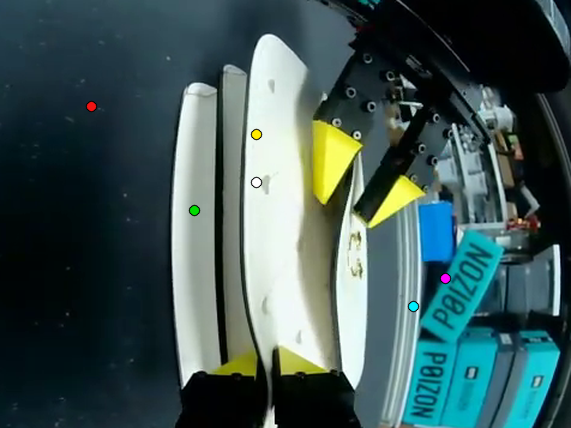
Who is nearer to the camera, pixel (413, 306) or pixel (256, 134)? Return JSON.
{"result": "pixel (256, 134)"}
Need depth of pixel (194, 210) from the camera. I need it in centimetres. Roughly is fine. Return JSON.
{"result_cm": 12}
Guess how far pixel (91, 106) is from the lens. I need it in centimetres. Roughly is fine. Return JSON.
{"result_cm": 9}
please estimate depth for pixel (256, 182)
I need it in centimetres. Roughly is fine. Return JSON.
{"result_cm": 9}
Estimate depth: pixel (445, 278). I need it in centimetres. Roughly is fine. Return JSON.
{"result_cm": 66}
